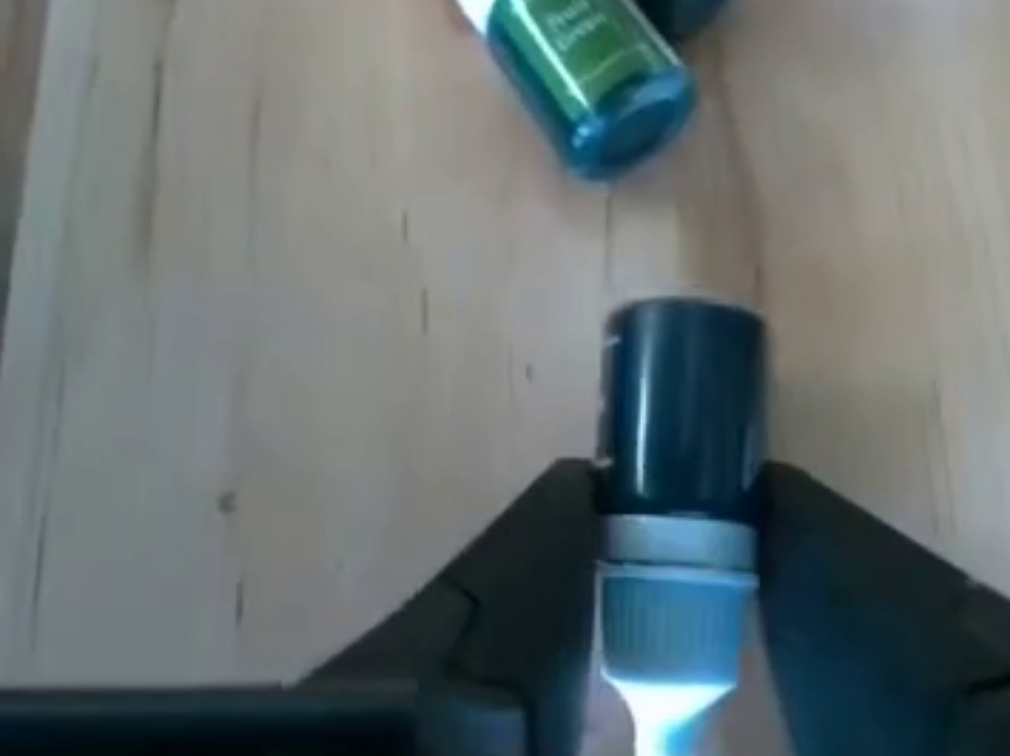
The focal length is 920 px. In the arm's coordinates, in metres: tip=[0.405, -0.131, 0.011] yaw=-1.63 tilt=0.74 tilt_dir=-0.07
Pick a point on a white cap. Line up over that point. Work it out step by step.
White cap: at (675, 626)
Going straight down, the gripper lands at: (691, 511)
Error right in the image ≈ -0.003 m
Error up in the image ≈ -0.014 m
Image right, in the arm's axes = (cos(yaw), sin(yaw)) = (cos(-1.63), sin(-1.63)) = (-0.059, -0.998)
Image up, in the arm's axes = (-sin(yaw), cos(yaw)) = (0.998, -0.059)
Move = error right × image right + error up × image up = -0.003 × (-0.059, -0.998) + (-0.014) × (0.998, -0.059) = (-0.014, 0.004) m
Goal = tip + move = (0.405, -0.131) + (-0.014, 0.004) = (0.391, -0.127) m
Distance to move = √((-0.014)² + 0.004²) = 0.015 m
Already lined up (within 0.02 m)? 0.015 < 0.02, so yes
